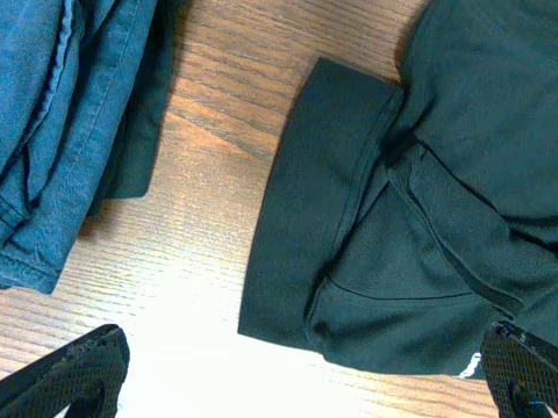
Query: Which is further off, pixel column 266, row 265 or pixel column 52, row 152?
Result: Pixel column 266, row 265.
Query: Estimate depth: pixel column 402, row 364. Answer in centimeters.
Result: About 27.5 centimetres.
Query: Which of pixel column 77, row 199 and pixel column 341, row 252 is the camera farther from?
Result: Pixel column 341, row 252.
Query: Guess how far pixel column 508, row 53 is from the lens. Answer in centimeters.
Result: About 29.2 centimetres.
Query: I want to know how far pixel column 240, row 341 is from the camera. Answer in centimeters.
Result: About 27.6 centimetres.
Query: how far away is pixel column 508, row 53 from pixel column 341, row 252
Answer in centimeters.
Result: About 21.3 centimetres.
